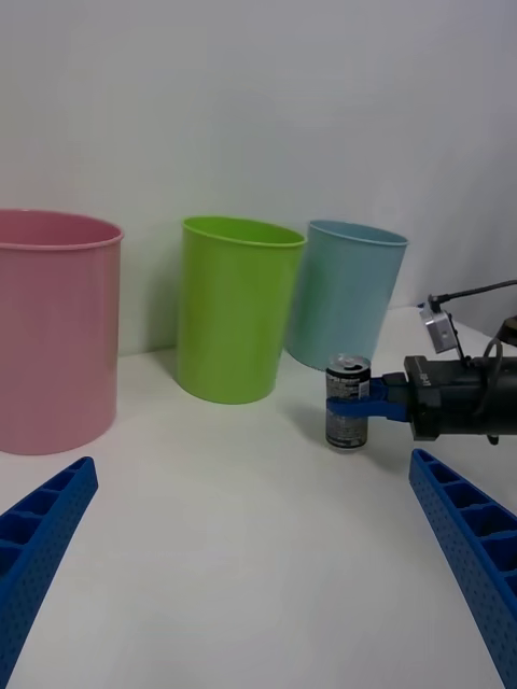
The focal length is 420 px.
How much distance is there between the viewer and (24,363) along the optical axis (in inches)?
14.05

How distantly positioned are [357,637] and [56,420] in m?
0.305

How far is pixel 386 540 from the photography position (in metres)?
0.377

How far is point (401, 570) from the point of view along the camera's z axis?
35.2 cm

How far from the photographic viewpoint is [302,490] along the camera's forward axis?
0.416m

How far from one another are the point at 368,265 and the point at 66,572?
496 millimetres

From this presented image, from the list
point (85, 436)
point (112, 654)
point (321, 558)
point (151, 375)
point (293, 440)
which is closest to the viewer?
point (112, 654)

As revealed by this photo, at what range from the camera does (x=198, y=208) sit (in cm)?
57.4

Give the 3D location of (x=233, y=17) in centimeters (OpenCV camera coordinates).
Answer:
(-2.7, -38.1, 48.5)

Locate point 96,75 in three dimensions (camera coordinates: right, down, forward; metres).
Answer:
(-0.167, -0.283, 0.437)

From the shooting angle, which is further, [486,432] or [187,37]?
[187,37]

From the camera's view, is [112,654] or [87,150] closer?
[112,654]

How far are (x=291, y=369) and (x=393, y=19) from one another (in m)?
0.543

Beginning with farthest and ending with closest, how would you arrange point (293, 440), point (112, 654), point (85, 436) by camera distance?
point (293, 440) > point (85, 436) > point (112, 654)

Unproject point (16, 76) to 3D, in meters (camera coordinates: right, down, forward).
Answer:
(-0.231, -0.259, 0.403)

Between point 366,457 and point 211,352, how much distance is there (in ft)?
0.705

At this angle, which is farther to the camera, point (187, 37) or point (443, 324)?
point (187, 37)

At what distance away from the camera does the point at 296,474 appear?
1.429 feet

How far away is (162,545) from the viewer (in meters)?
0.335

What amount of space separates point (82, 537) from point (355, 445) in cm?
29.0

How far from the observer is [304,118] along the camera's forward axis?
0.614m

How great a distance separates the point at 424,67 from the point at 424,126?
9.5 cm

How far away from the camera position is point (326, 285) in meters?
0.619
